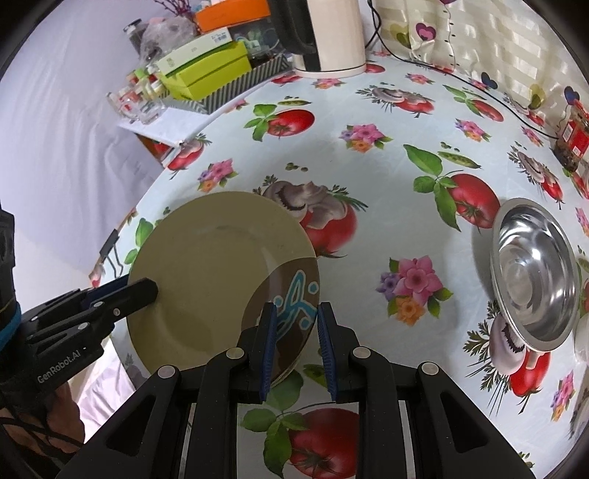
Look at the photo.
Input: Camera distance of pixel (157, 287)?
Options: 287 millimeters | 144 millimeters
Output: 144 millimeters
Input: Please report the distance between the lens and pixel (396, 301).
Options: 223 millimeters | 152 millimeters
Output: 152 millimeters
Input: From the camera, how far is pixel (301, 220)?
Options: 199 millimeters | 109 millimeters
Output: 199 millimeters
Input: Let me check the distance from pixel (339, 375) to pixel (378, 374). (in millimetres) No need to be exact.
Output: 14 millimeters
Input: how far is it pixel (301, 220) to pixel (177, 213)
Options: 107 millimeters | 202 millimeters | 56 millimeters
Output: 107 millimeters
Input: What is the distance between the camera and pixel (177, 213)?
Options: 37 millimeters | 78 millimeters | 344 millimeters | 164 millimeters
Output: 164 millimeters
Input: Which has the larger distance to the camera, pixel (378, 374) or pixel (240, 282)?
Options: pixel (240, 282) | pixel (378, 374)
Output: pixel (240, 282)
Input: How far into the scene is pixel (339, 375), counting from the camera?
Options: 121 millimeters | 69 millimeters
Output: 69 millimeters
